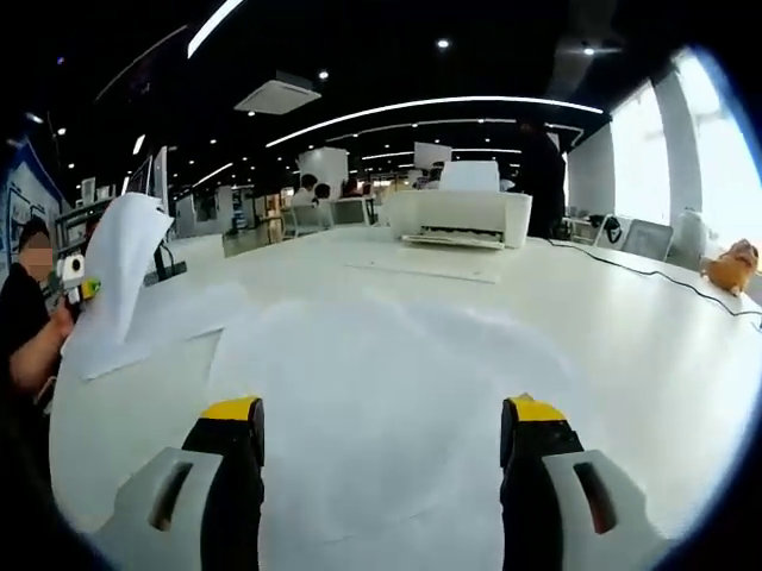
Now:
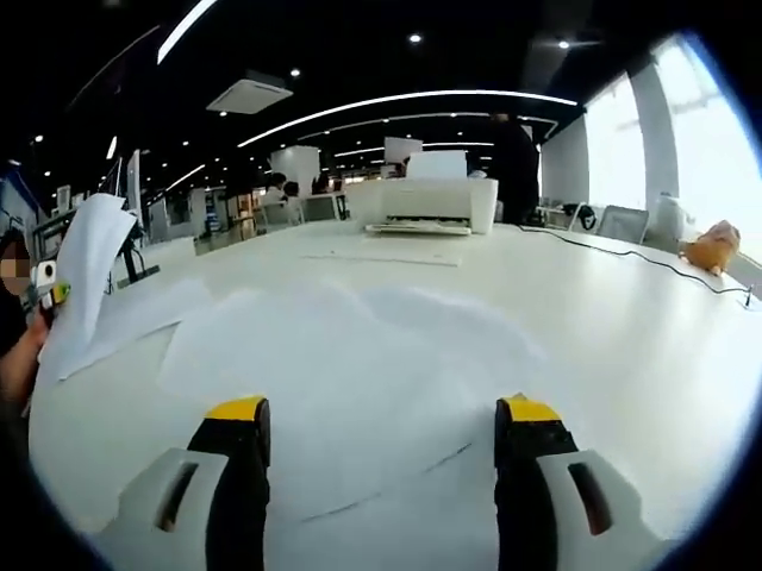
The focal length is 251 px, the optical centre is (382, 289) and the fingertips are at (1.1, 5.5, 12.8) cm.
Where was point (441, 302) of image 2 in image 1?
[480, 321]
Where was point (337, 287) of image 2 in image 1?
[379, 300]
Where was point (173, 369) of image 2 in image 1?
[218, 379]
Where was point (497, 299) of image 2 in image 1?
[528, 315]
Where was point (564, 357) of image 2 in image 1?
[589, 376]
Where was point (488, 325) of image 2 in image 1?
[521, 342]
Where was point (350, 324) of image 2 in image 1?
[395, 340]
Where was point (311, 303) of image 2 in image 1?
[354, 317]
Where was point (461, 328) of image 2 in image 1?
[499, 348]
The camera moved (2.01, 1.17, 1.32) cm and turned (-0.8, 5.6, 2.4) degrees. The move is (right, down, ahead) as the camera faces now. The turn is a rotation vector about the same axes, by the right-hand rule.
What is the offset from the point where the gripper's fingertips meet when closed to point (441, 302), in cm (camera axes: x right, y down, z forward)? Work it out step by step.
In image 1: (480, 321)
Lens distortion: too large to triangulate
Depth by eye: about 24.4 cm
Right of the camera = (x - centre x) * depth / focal length = (441 - 382) * 24.4 / 251 = 5.7 cm
Down from the camera = (y - centre y) * depth / focal length = (302 - 289) * 24.4 / 251 = 1.3 cm
From the fingertips = (right, down, depth) - fingertips = (5.7, 1.3, 24.4) - (1.1, 5.5, 12.8) = (4.6, -4.2, 11.6) cm
Between the fingers? no
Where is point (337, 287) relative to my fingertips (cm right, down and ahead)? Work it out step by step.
In image 1: (379, 300)
Lens distortion: small
Corrected for the turn = (379, 300) rotated by (0.8, -5.6, -2.4) degrees = (355, 297)
Parallax in x = 355 - 337 = 18 px
Pixels from centre = 355 - 382 = -27 px
Depth = (focal length * move right - pixels from centre * move ahead) / parallax = (251 * 2.01 - (-27) * 1.32) / 18 = (504.51 - (-35.64)) / 18 = 540.15 / 18 = 30.0 cm
Right of the camera = (x - centre x) * depth / focal length = (337 - 382) * 30.0 / 251 = -5.4 cm
Down from the camera = (y - centre y) * depth / focal length = (287 - 289) * 30.0 / 251 = -0.2 cm
From the fingertips = (right, down, depth) - fingertips = (-5.4, -0.2, 30.0) - (1.1, 5.5, 12.8) = (-6.5, -5.7, 17.2) cm
Between the fingers? no
